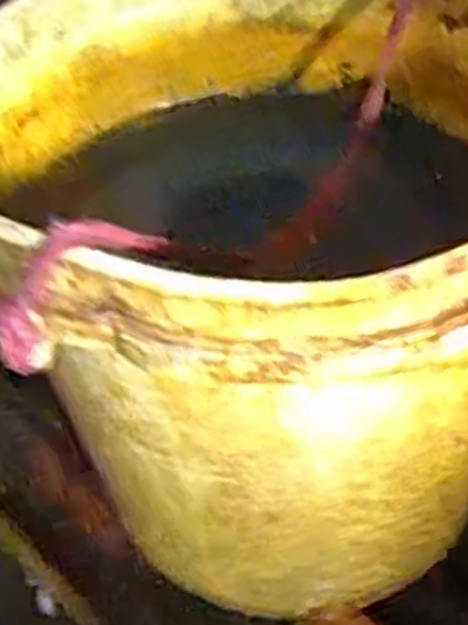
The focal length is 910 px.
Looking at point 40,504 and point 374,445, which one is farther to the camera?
point 40,504

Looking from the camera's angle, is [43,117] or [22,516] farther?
[22,516]

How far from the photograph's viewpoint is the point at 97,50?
46.1 cm

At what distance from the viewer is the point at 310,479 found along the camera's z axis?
14.73 inches

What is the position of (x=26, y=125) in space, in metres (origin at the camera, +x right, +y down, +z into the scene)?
(-0.098, -0.090, 0.446)

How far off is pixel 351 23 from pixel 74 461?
1.077ft

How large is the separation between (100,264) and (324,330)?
75 mm

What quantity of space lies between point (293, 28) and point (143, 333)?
23.0 cm

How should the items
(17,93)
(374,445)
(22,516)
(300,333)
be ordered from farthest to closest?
1. (22,516)
2. (17,93)
3. (374,445)
4. (300,333)

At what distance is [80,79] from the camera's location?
1.516 feet

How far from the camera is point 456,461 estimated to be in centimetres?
40.2

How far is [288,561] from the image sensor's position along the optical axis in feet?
1.390

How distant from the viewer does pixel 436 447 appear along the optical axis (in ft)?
1.246

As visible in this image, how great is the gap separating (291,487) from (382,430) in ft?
0.166

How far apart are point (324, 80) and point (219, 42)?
59 mm

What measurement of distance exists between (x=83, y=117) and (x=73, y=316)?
18.5 centimetres

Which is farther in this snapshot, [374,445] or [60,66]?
[60,66]

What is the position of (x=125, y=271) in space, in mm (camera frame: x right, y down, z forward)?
(-34, -13, 298)

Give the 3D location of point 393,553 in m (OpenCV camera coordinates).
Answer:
(0.077, 0.116, 0.433)

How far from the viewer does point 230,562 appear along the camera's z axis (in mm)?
432

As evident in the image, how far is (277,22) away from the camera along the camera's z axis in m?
0.468

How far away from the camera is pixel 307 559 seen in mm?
424

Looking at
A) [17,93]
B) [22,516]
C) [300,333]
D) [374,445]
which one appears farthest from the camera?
[22,516]
